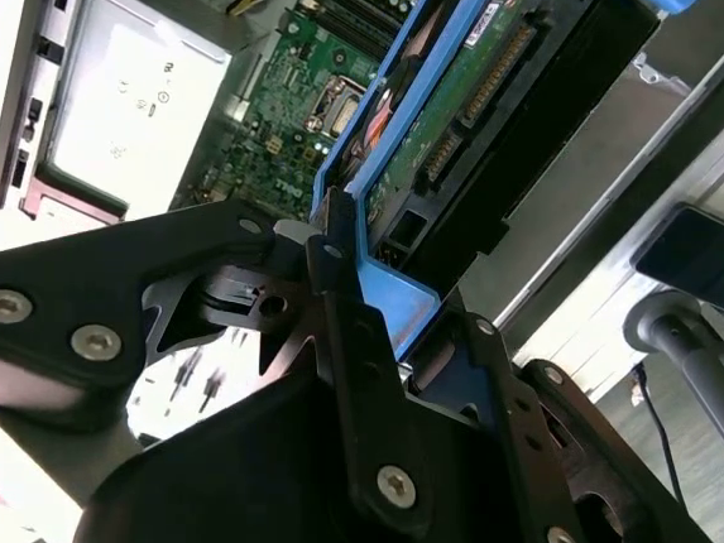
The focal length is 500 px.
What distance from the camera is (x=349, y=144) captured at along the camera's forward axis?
0.215 meters

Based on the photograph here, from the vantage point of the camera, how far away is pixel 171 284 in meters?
0.088

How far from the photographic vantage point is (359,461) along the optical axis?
0.210ft

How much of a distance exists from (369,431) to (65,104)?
30.2cm

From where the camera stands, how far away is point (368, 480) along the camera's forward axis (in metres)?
0.062

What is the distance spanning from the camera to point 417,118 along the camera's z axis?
0.465 ft

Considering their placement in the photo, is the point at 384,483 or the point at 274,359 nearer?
the point at 384,483

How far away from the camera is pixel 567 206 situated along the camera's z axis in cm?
35.6

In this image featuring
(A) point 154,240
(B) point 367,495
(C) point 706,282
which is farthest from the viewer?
(C) point 706,282

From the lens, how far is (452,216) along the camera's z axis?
0.131 metres

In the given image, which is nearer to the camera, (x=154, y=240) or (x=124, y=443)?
(x=124, y=443)

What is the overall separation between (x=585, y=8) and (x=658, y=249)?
0.467 metres

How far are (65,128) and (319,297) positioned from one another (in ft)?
0.903

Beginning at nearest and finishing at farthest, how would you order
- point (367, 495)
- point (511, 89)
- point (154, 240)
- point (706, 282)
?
point (367, 495)
point (154, 240)
point (511, 89)
point (706, 282)

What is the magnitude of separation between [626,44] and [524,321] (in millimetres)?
259

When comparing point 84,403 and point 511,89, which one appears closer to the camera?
point 84,403

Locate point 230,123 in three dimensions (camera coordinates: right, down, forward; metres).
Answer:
(-0.115, -0.129, 0.433)

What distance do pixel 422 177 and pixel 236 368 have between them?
49.6 cm

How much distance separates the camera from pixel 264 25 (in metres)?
0.405

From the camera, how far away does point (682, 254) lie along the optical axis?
0.509 meters

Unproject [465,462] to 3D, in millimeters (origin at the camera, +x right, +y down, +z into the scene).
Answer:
(17, 32, 82)

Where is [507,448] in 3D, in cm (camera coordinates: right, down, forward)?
(2.4, 2.9, 8.2)

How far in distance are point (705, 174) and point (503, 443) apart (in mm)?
514
